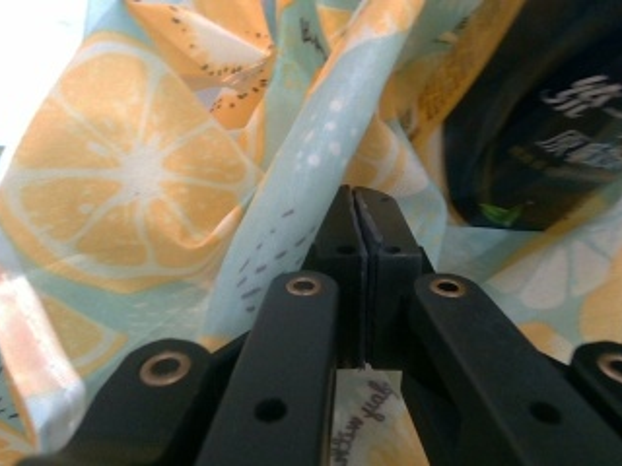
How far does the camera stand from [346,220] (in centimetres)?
9.7

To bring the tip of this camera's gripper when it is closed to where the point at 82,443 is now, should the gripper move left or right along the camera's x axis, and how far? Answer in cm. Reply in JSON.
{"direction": "left", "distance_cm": 3.4}

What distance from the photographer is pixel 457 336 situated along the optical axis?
0.199ft

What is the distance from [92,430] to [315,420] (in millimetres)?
27

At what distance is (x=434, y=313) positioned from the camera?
0.066m

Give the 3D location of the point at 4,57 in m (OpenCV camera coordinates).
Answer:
(-0.112, -0.064, 0.156)

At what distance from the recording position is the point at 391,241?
8.5 centimetres

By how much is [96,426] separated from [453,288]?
58 mm

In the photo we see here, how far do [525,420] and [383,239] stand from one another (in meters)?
0.044

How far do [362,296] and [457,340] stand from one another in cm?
2.6

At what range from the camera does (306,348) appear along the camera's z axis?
0.060m

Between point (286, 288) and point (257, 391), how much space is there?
0.023m

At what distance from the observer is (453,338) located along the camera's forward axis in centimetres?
6.0

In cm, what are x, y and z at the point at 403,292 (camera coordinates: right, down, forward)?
(1.8, 1.1, 8.1)

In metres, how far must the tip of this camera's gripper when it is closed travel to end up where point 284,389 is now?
0.060

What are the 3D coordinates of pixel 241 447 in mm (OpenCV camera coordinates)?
(-8, 24, 46)

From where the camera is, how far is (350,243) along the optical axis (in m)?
0.087

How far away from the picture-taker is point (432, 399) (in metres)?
0.073

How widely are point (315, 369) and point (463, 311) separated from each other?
26 millimetres

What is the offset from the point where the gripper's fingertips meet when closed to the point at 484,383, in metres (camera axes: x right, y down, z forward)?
(0.014, 0.023, -0.055)

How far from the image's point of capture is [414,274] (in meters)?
0.080
